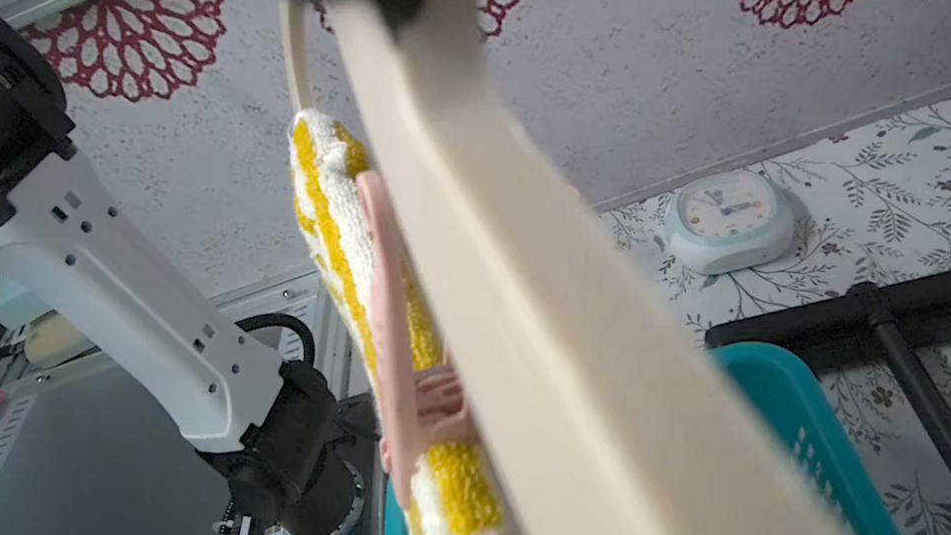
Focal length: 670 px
Q1. What's the clock @ (x=725, y=220)'s width, in centimetres? Round it.
A1. 11 centimetres.

